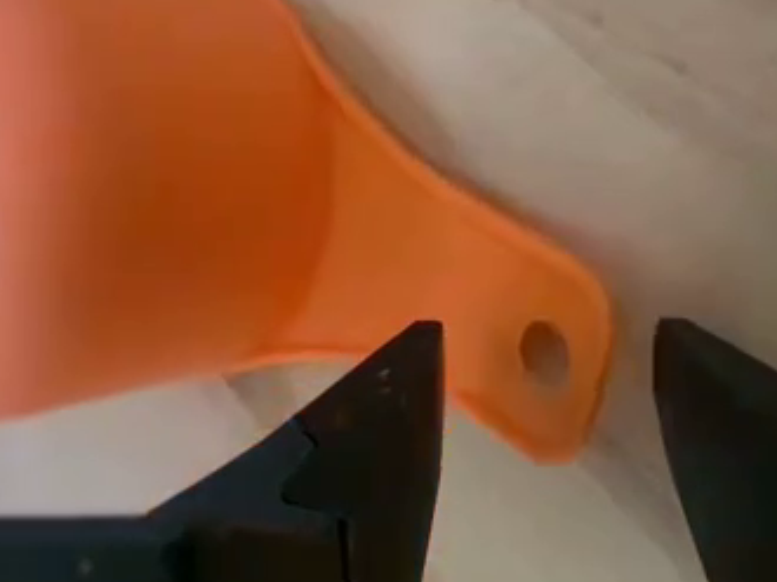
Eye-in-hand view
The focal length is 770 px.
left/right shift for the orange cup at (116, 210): Left: 0.058 m
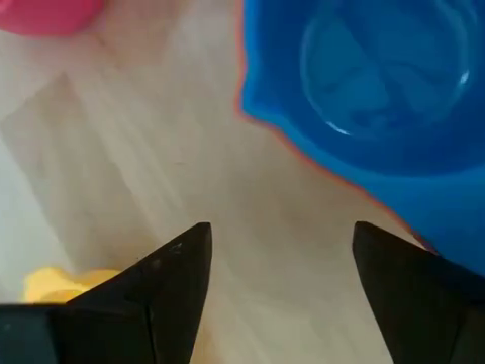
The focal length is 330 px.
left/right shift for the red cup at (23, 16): Left: 0.095 m
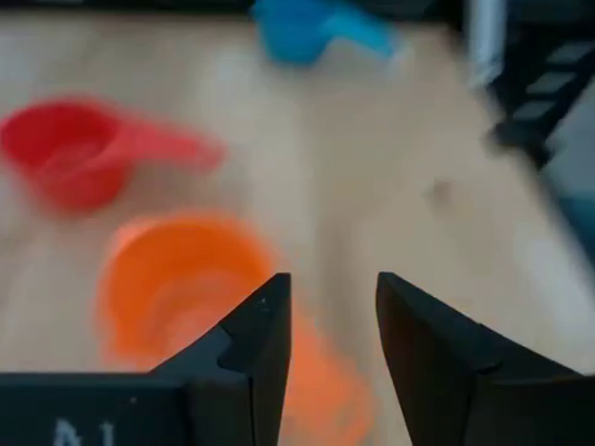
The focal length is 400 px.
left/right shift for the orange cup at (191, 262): Left: 0.071 m
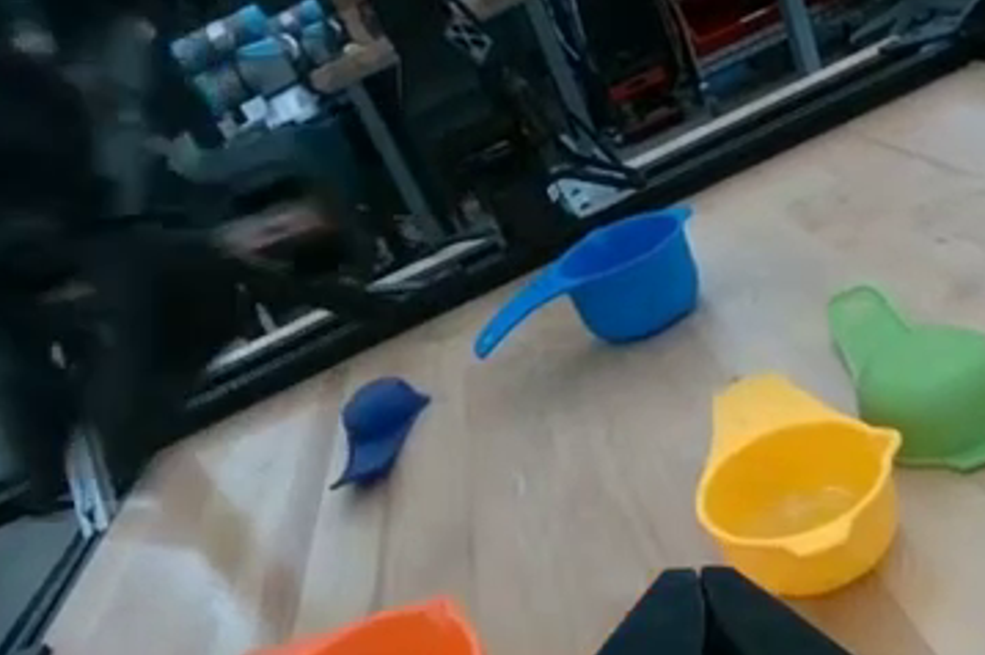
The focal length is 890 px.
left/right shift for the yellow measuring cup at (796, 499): Right: 0.057 m
